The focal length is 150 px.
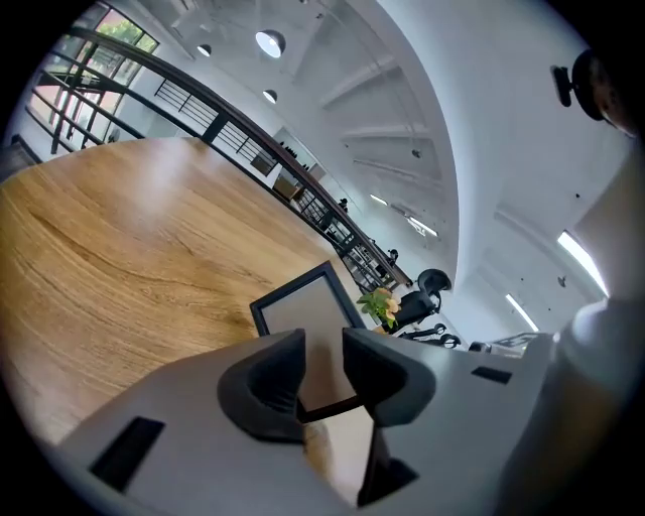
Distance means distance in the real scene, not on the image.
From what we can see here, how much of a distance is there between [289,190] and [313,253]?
5.73 metres

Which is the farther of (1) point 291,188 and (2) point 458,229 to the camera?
(1) point 291,188

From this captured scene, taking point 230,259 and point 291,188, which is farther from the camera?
point 291,188

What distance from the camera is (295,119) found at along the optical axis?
13.474 ft

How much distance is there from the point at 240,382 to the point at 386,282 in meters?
2.48

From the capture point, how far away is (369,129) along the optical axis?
340.1 centimetres

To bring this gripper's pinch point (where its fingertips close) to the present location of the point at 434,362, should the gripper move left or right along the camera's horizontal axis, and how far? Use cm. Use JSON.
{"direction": "right", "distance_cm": 3.7}

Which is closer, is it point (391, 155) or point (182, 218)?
point (182, 218)

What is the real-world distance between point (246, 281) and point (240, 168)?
710mm

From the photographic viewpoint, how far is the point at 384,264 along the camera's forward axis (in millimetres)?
1638

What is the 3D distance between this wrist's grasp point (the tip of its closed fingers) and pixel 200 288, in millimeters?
160

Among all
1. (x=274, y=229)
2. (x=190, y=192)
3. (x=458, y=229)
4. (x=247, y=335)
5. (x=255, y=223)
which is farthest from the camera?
(x=458, y=229)

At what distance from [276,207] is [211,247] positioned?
1.662ft

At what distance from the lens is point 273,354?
63 mm

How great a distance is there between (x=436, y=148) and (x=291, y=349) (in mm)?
1903

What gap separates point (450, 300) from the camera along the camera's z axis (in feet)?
12.34

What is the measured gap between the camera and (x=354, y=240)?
1343 millimetres

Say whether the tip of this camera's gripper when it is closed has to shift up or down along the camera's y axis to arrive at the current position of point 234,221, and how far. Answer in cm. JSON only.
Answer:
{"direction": "up", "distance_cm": 13.3}

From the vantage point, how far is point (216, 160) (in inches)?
18.01

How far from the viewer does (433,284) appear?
2.503 feet

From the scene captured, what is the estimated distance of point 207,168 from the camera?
36.0cm

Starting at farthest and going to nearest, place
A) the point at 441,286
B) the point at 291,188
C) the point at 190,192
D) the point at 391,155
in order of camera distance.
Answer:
the point at 291,188, the point at 391,155, the point at 441,286, the point at 190,192

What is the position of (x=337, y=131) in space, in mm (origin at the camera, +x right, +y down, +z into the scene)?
(526, -4541, 4567)

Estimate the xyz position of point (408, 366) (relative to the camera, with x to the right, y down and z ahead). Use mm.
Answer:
(34, 43, 48)

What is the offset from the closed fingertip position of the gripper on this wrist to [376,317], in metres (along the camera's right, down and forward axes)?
(0.125, 0.098, 0.240)

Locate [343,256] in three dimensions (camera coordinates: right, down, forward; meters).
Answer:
(0.185, -0.003, 1.352)

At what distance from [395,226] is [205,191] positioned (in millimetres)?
6035
